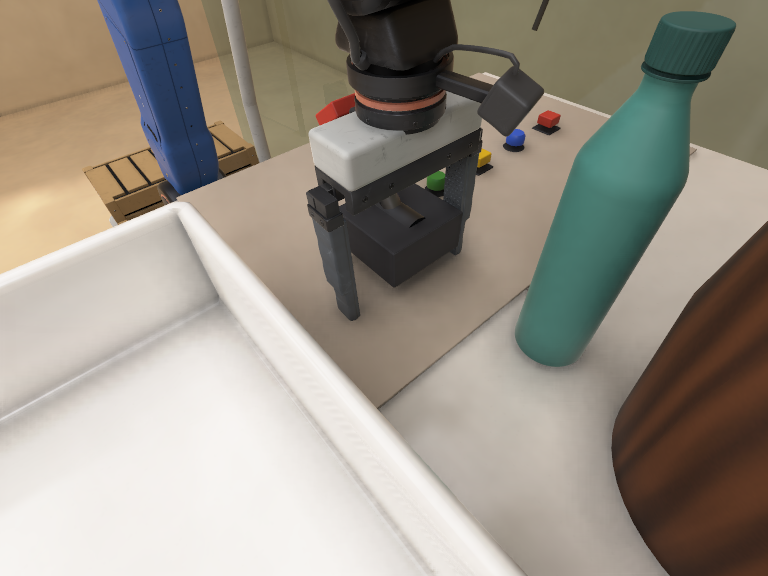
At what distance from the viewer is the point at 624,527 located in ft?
0.872

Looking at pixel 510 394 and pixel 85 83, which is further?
pixel 85 83

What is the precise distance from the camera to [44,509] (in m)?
0.273

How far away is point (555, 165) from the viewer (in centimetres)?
55.1

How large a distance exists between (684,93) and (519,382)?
22.8 centimetres

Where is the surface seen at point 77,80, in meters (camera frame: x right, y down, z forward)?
(-2.173, -1.471, 2.857)

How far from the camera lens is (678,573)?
239mm

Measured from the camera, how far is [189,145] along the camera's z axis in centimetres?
76.2

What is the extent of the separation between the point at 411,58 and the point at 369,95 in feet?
0.111

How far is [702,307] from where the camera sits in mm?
210

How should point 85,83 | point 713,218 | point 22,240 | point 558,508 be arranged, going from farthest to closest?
point 85,83, point 22,240, point 713,218, point 558,508

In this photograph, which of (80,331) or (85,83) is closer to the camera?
(80,331)

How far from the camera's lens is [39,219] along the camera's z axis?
1924 millimetres

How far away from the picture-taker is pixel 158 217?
313 millimetres

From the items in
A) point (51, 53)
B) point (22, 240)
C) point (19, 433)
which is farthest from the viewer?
point (51, 53)

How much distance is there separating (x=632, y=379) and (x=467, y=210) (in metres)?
0.207

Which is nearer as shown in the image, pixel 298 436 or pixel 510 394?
pixel 298 436

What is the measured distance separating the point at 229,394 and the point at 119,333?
113 mm

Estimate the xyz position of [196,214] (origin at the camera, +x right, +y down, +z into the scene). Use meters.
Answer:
(-0.144, -0.057, 0.310)

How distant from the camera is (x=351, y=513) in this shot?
0.871 ft

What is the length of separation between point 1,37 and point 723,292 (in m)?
3.777

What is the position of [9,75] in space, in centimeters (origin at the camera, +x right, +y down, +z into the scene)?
(-243.7, -138.3, 262.3)

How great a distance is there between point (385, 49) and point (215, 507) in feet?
1.008
